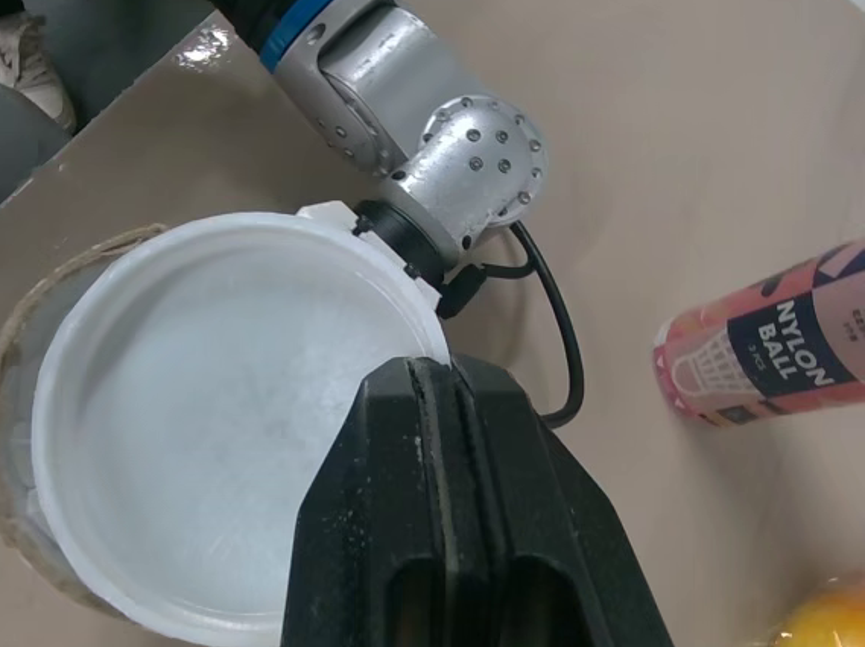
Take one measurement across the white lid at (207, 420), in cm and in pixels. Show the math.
True span: about 6.8 cm
Opposite edges: (102, 597), (326, 223)
Span in the image = sqrt((326 - 102)^2 + (597 - 223)^2) = 436 px
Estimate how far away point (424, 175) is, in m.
0.219
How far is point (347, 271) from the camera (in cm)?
10.5
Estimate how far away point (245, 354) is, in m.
0.107
